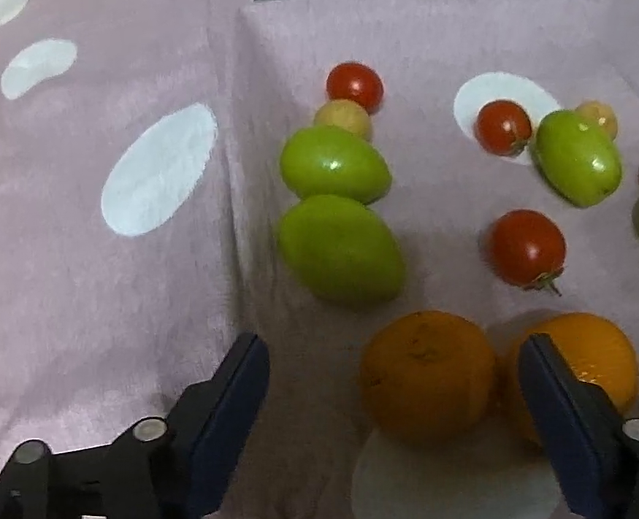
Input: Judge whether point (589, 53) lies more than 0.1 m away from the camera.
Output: Yep.
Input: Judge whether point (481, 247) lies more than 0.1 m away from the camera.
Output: Yep.
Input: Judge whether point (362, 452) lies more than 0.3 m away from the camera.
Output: Nope.
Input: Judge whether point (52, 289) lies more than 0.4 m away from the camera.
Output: Nope.
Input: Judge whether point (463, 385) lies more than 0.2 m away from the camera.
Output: Nope.
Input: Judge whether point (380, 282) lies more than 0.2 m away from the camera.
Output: Nope.
